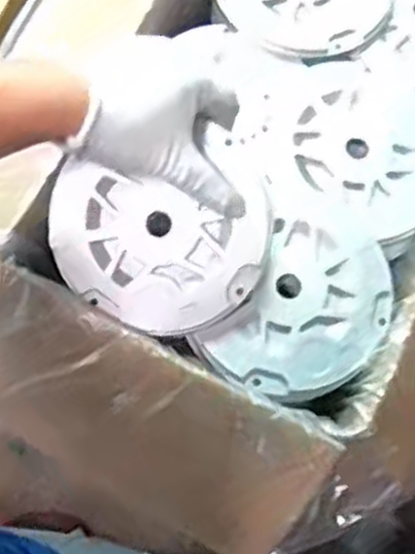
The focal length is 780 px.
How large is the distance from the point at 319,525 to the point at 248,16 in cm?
36.6

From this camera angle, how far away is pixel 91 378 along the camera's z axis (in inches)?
19.24

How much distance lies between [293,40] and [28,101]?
25.7 cm

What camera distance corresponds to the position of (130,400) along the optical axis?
1.597 ft

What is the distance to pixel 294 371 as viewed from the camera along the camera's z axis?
0.505 metres

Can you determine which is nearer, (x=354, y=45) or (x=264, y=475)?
(x=264, y=475)

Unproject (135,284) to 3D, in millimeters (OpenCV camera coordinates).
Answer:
(-46, 5, 493)

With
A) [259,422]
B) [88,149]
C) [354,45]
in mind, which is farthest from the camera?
[354,45]

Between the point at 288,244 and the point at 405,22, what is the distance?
212 mm

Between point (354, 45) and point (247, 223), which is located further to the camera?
point (354, 45)

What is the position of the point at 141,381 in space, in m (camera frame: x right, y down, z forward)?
(-0.041, 0.064, 0.480)

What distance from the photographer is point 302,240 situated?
0.527 m

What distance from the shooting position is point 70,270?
49.3 centimetres

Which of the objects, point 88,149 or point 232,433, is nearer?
point 88,149

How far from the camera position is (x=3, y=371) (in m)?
0.509

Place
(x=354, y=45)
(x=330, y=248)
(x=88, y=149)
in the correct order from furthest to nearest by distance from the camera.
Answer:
(x=354, y=45)
(x=330, y=248)
(x=88, y=149)

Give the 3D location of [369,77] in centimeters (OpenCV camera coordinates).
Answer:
(11.8, -14.6, 57.8)

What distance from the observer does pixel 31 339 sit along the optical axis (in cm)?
48.1

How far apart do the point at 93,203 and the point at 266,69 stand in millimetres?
178

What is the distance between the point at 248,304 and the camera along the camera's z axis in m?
0.513

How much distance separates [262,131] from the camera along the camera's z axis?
1.796 ft

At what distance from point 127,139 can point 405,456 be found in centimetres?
32.6

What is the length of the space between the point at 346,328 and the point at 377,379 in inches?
1.76
